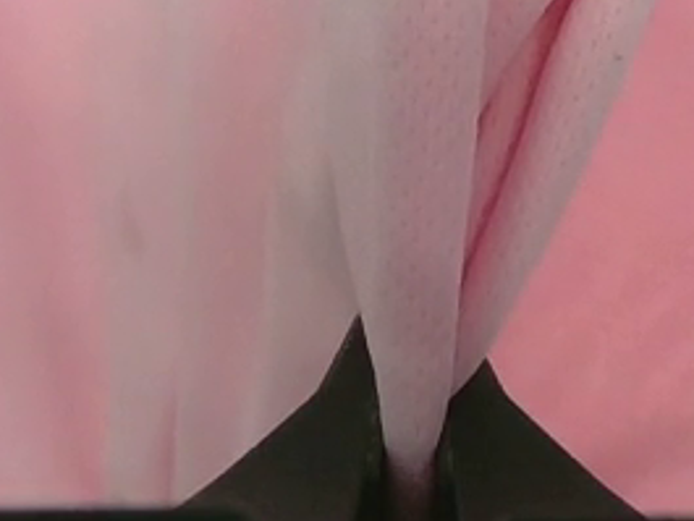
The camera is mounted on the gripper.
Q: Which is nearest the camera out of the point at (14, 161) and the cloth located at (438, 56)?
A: cloth located at (438, 56)
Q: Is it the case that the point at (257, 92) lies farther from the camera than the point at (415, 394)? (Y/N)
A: Y
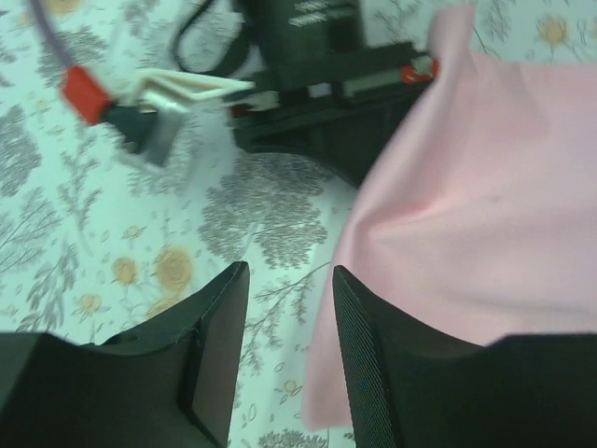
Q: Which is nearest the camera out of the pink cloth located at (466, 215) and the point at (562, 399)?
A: point at (562, 399)
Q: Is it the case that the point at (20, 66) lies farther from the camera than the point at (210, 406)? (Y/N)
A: Y
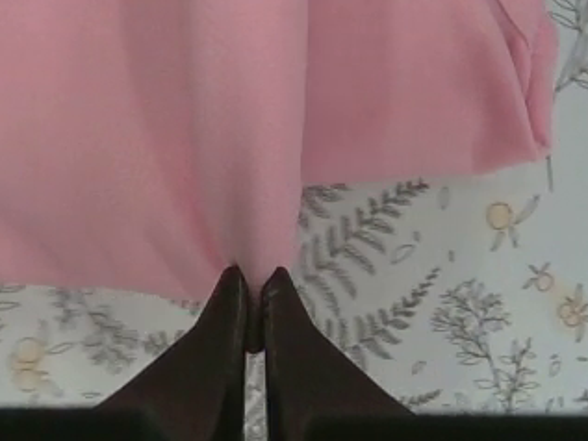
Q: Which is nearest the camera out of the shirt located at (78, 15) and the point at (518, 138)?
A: shirt located at (78, 15)
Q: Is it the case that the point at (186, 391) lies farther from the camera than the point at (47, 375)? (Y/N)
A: N
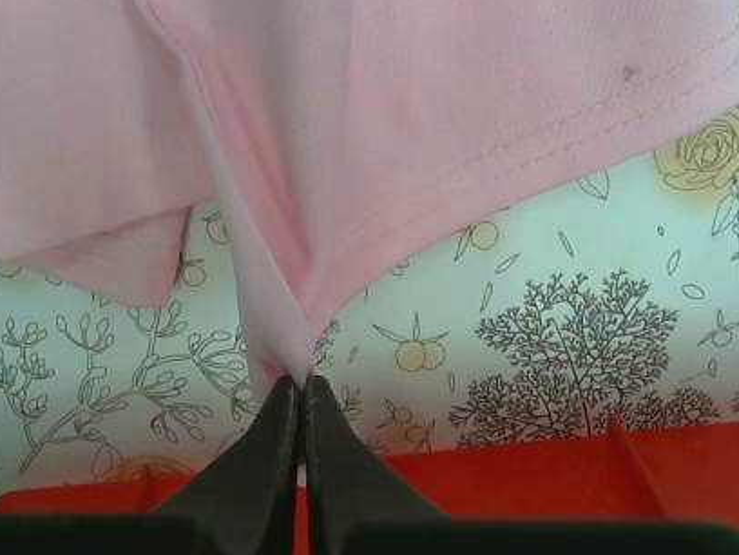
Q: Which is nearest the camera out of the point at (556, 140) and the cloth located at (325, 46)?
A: cloth located at (325, 46)
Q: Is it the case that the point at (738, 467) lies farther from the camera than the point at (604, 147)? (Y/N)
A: Y
